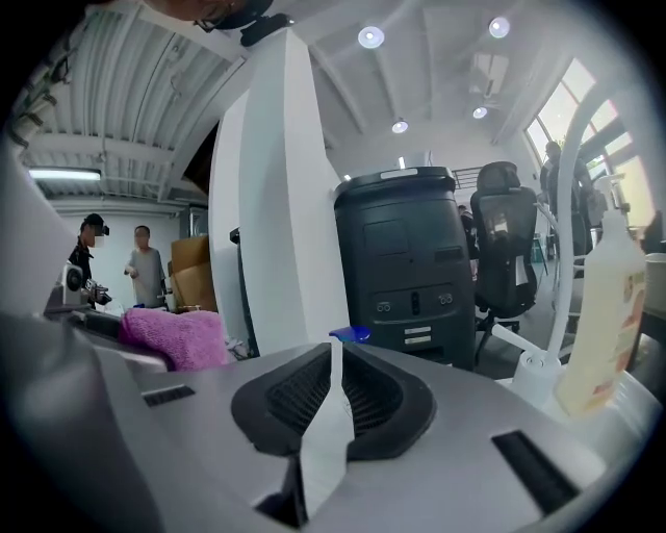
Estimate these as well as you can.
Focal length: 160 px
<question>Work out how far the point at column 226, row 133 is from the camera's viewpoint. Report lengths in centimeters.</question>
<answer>The camera is 100.1 centimeters from the point at column 226, row 133.</answer>
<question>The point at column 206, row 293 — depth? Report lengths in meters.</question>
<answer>Roughly 1.059 meters.</answer>
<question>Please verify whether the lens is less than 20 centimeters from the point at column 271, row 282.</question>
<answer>nope</answer>
